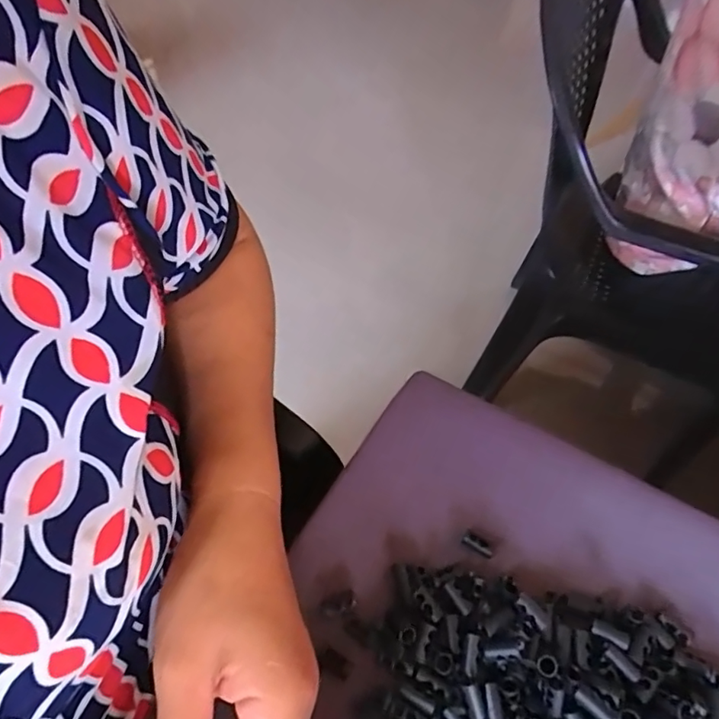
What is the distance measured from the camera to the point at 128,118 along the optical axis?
0.21 meters

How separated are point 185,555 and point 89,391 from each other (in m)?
0.08

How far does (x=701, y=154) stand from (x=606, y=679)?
1.727 feet

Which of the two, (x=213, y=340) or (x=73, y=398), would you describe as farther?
(x=213, y=340)

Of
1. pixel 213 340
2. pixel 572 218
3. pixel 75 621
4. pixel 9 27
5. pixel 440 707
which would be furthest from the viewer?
pixel 572 218

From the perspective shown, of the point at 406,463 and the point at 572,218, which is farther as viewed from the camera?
the point at 572,218

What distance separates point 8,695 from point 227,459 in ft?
0.37

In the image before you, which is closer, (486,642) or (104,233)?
(104,233)

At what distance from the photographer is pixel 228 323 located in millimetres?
312

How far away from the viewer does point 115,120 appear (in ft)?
0.66

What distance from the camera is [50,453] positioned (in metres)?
0.18

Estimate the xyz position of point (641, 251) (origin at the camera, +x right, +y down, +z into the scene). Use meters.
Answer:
(0.343, -0.131, 0.630)

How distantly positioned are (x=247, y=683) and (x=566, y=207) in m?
0.61

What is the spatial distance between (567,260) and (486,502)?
50.2 centimetres

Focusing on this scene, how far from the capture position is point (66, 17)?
176 mm

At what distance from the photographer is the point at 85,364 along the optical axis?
188 millimetres

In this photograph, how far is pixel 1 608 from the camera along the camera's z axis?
167 millimetres

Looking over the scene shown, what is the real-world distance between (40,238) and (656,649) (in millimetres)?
328

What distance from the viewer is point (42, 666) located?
17.7 cm

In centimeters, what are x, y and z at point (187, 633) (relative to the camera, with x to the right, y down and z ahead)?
(-6.6, 10.6, 20.4)

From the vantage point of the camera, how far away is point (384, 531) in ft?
1.01

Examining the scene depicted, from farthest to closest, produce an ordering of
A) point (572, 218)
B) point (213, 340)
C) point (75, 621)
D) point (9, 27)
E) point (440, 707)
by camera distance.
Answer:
point (572, 218) → point (213, 340) → point (440, 707) → point (75, 621) → point (9, 27)

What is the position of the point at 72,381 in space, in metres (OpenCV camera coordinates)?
(-0.101, 0.008, 0.187)
